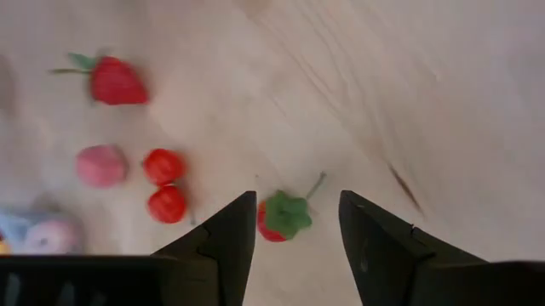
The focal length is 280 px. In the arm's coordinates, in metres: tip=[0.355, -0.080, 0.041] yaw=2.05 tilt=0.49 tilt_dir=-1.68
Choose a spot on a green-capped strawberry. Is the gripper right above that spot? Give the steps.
Green-capped strawberry: at (281, 218)
Spot straight below the gripper: (327, 184)
Offset right in the picture ~ -0.020 m
Offset up in the picture ~ -0.017 m
Picture right, in the arm's axes = (cos(yaw), sin(yaw)) = (cos(2.05), sin(2.05)) = (-0.461, 0.887)
Picture up, in the arm's axes = (-sin(yaw), cos(yaw)) = (-0.887, -0.461)
Move = offset right * picture right + offset up * picture up = -0.020 * (-0.461, 0.887) + (-0.017) * (-0.887, -0.461) = (0.024, -0.010) m
New position = tip + move = (0.355, -0.080) + (0.024, -0.010) = (0.379, -0.090) m
Length of the move = sqrt(0.024**2 + (-0.010)**2) = 0.026 m
Lined up (within 0.02 m)? 0.026 >= 0.02, so no
